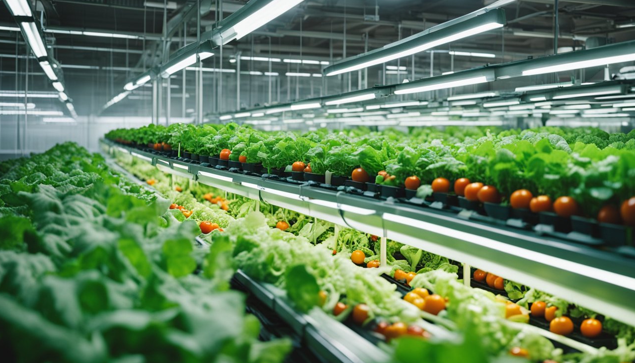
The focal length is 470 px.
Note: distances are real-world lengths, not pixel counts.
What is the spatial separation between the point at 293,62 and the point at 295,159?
18.1 metres

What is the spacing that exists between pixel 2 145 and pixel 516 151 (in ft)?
54.2

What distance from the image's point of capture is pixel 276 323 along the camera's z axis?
2697 millimetres

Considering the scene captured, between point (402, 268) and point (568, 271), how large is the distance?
2.17 metres

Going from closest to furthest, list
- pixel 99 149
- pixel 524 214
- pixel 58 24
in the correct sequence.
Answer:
pixel 524 214
pixel 58 24
pixel 99 149

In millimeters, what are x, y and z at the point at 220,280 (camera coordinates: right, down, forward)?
(-414, 425, 2016)

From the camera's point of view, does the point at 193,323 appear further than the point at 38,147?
No

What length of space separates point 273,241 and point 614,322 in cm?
200

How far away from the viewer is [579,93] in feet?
24.7

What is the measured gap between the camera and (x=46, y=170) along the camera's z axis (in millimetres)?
5680

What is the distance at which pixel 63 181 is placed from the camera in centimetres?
438

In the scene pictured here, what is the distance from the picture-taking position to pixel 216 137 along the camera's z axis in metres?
5.75

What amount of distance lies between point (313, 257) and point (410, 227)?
23.5 inches

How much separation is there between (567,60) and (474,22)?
1.18 meters

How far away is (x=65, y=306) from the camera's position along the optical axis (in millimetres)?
1358

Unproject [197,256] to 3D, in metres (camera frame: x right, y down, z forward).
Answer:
(-0.62, 0.39, 2.42)

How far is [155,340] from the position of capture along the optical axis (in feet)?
4.72

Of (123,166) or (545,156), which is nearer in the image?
(545,156)

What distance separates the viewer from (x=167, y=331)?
1.38m

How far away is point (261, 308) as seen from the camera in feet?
9.59

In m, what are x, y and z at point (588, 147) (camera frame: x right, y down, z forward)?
(1.58, -0.20, 2.77)

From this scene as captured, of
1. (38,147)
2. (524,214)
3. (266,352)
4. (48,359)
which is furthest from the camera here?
(38,147)
